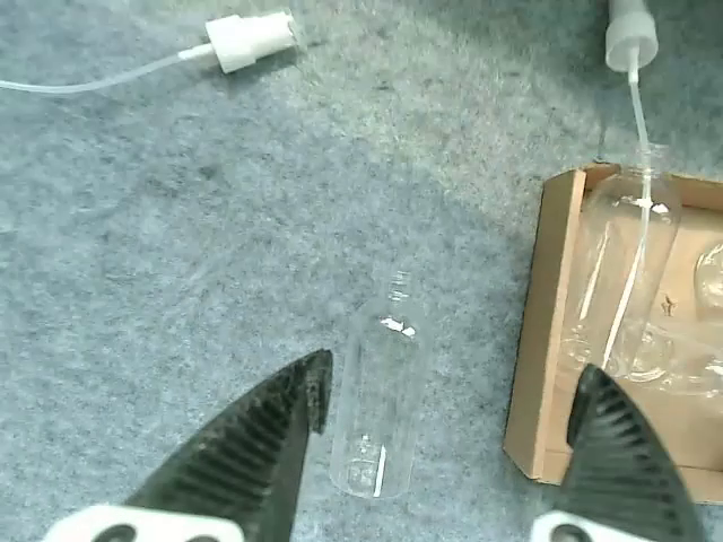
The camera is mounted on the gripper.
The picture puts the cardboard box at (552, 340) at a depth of 245 millimeters.
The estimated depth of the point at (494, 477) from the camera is 290 millimeters.
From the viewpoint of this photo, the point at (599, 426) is 100 millimeters away.
